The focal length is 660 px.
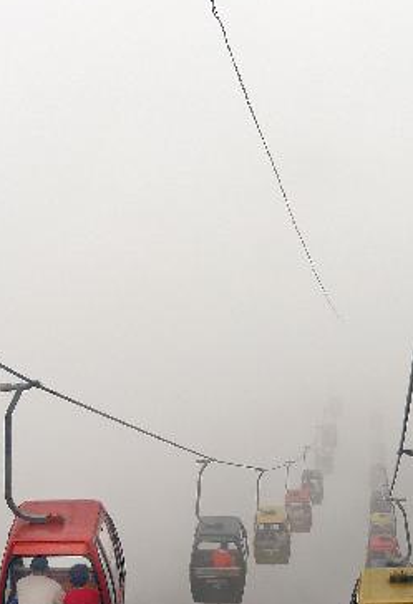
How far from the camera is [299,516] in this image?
3870cm

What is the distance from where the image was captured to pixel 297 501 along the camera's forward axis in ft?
130

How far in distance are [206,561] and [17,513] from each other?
38.5ft

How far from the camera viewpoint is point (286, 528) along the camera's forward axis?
30.6 metres

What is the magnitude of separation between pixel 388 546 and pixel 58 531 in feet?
112

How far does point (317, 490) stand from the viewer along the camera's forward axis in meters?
44.9

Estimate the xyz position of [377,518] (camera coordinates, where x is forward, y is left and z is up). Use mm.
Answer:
(41646, -11138, -14078)

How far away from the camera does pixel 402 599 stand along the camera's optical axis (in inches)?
426

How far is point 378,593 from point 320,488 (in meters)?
35.7

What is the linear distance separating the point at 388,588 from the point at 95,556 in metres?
5.31

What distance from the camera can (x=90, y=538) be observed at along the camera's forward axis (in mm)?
9954

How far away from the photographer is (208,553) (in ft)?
67.0

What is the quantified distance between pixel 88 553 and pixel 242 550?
12.2 metres

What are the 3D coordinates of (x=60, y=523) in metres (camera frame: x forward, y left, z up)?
(10.32, 2.28, -3.46)

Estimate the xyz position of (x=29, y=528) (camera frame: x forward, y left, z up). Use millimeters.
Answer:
(10358, 2773, -3542)

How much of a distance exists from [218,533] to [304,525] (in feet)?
62.6

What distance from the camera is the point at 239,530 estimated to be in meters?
21.7

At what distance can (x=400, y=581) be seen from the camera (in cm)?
1142
